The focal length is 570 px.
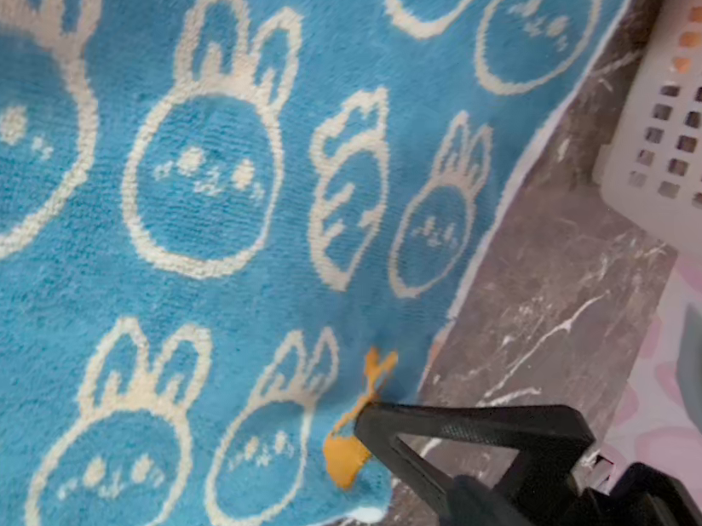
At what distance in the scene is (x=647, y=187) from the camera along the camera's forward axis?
33.5cm

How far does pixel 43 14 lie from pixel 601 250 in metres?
0.393

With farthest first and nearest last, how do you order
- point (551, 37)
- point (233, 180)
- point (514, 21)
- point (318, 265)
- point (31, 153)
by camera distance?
point (551, 37)
point (514, 21)
point (318, 265)
point (233, 180)
point (31, 153)

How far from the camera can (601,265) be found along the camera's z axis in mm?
440

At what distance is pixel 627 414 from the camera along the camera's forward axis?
2.395 feet

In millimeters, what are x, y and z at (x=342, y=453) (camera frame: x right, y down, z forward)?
(-7, 68, 244)

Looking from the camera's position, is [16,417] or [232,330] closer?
[16,417]

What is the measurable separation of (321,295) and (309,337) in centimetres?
1.3

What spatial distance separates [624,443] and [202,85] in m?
0.710

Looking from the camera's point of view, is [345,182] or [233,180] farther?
[345,182]

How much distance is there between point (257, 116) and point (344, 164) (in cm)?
4.2

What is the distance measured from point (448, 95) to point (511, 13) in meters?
0.034

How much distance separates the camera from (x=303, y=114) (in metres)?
0.156

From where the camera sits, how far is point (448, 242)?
9.71 inches

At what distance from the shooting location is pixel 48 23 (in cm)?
9.2

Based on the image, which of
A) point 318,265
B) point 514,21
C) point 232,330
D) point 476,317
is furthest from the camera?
point 476,317

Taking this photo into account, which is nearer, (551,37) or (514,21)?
(514,21)

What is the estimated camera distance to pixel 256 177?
5.89 inches

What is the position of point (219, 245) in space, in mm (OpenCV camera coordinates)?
(-34, -4, 148)

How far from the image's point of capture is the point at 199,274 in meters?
0.147

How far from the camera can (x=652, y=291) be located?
1.860 ft

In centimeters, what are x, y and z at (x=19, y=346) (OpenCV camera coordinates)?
(-7.1, 1.8, 11.4)

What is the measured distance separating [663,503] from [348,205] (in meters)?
0.147
